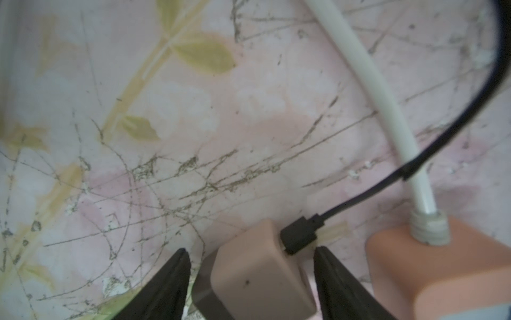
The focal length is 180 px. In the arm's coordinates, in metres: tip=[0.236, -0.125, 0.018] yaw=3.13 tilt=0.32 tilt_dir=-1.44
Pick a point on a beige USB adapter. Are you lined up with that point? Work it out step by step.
Beige USB adapter: pixel (257, 277)
Where the gripper would land: (252, 257)
Offset right in the picture ≈ 0.003 m
Offset up in the picture ≈ 0.004 m
Picture right, in the arm's axes = (cos(yaw), sin(yaw)) = (cos(3.13), sin(3.13)) = (-1.000, 0.012)
Picture up, in the arm's axes = (-sin(yaw), cos(yaw)) = (-0.012, -1.000)
Move = offset right × picture right + offset up × picture up = 0.003 × (-1.000, 0.012) + 0.004 × (-0.012, -1.000) = (-0.003, -0.004) m
New position = tip + move = (0.236, -0.125) + (-0.003, -0.004) = (0.233, -0.129) m
Distance to move = √((-0.003)² + (-0.004)²) = 0.005 m
Lined up (within 0.02 m)? 0.005 < 0.02, so yes
